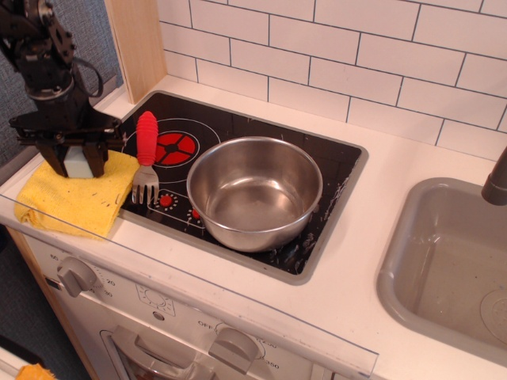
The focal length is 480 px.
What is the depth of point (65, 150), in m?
0.488
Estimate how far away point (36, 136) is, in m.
0.452
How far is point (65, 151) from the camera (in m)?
0.488
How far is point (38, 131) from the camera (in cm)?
45.2
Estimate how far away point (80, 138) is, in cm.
45.6
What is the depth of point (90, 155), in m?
0.460
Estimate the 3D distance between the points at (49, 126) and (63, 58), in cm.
7.4
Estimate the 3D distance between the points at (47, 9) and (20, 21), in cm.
4.2
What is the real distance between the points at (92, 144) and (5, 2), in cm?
17.5
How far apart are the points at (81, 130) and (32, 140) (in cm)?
5.6
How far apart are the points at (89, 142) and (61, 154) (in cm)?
4.9
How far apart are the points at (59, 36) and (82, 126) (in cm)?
8.5
